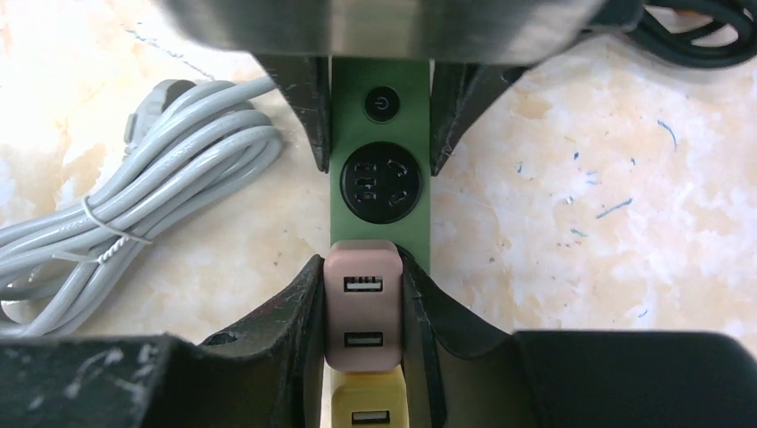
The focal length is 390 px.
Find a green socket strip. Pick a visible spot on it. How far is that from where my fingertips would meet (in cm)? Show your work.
Where the fingertips would meet: at (368, 270), depth: about 14.9 cm
Green socket strip: at (377, 85), depth: about 16.0 cm
Ahead = object depth - fingertip depth = 16.0 - 14.9 = 1.1 cm
Right of the fingertips: about 0.3 cm
Down from the fingertips: about -7.5 cm
Distance = sqrt(ahead^2 + right^2 + down^2) = sqrt(1.1^2 + 0.3^2 + (-7.5)^2) = 7.6 cm
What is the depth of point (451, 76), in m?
0.133
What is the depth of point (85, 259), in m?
0.167
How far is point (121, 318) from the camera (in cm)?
20.0
